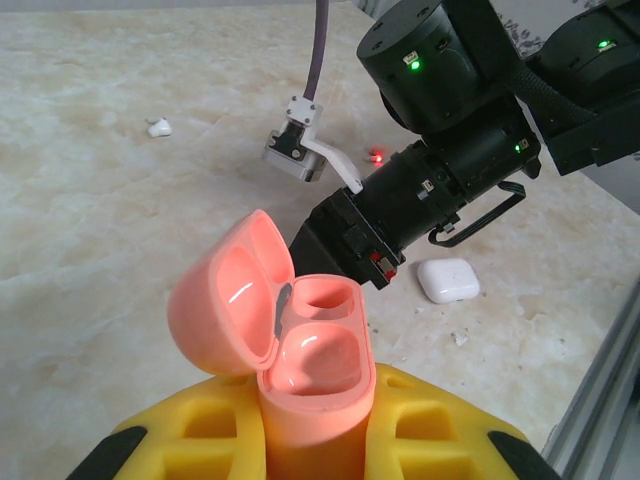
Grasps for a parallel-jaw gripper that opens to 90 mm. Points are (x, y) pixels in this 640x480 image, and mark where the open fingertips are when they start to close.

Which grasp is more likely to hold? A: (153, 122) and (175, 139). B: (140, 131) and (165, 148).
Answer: A

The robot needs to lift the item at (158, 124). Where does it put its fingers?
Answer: [[148, 123], [170, 142]]

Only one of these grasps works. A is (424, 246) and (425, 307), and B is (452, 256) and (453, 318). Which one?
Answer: B

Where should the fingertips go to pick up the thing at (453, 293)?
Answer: [[431, 257], [458, 312]]

